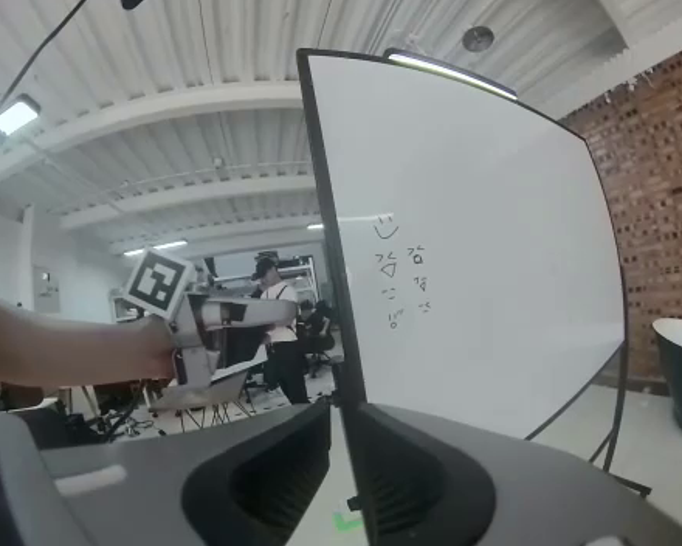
The spot at <442, 148> sits 40 cm from the camera.
In this photo, of the spot at <169, 236> and the spot at <320, 75>, the one closer to the camera is the spot at <320, 75>.
The spot at <265, 236> lies at roughly 405 cm from the camera.
The distance between the camera and the spot at <143, 267> comes out to 21 cm.
The z-distance from the camera to the spot at <169, 191> is 258 cm.
